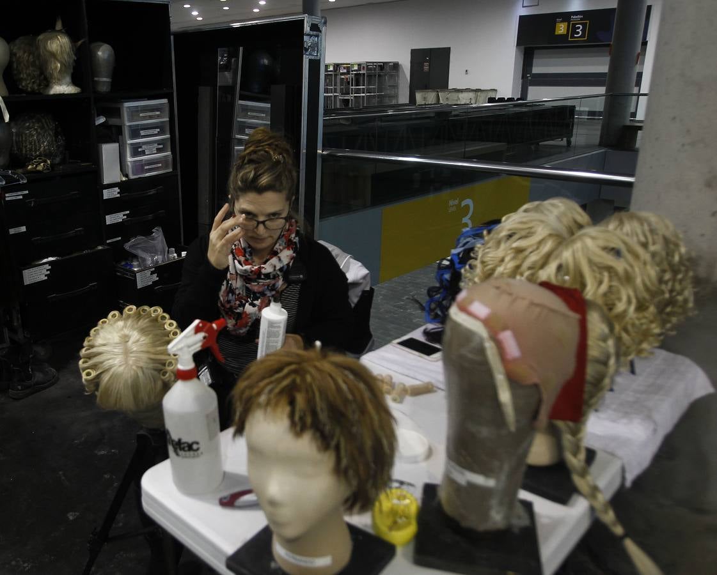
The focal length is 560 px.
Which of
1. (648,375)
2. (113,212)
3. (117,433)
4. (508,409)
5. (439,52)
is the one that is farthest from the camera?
(439,52)

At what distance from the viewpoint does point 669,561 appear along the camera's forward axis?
3.26 ft

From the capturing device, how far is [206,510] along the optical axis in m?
0.85

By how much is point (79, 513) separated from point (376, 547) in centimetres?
157

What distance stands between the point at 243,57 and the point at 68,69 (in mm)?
868

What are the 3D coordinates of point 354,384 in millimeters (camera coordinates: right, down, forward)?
(-5, 111, 641)

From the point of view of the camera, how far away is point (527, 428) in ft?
2.18

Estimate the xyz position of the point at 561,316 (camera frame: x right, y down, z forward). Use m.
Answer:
(0.22, 0.03, 0.61)

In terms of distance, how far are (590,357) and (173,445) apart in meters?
0.61

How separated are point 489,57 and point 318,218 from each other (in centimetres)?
1083

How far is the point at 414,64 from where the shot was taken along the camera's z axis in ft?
43.3

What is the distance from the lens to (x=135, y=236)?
11.1ft

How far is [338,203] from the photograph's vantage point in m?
3.26

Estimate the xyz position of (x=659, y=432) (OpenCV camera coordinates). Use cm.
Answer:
(59, 28, 110)

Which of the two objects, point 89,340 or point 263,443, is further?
point 89,340

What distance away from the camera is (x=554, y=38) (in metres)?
11.2

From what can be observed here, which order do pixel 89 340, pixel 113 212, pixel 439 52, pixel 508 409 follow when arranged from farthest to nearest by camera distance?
pixel 439 52, pixel 113 212, pixel 89 340, pixel 508 409

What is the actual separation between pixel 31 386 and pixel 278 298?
174 cm

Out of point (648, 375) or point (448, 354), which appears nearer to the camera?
point (448, 354)

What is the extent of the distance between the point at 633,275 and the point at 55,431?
2343mm

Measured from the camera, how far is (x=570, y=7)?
36.3 ft

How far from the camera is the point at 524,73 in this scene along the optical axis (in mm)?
12188

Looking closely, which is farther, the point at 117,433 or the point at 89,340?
the point at 117,433
